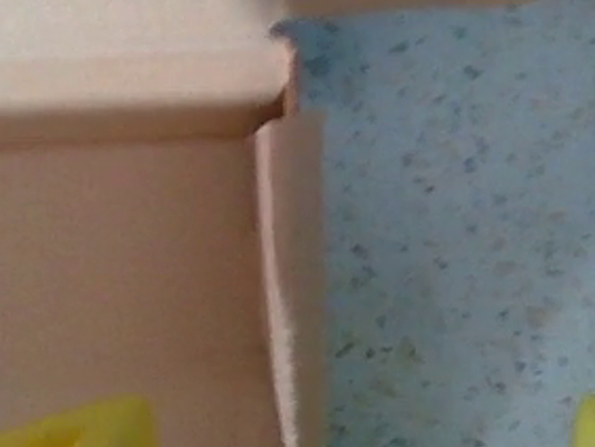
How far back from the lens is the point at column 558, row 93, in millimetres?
It's roughly 147 mm from the lens.
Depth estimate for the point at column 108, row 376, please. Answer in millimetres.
141 mm from the camera.
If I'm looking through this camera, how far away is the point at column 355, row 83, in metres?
Around 0.143 m.
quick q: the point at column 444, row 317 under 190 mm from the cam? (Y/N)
Y
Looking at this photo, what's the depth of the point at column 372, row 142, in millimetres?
Estimated at 144 mm.
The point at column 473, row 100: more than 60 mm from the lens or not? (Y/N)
Y
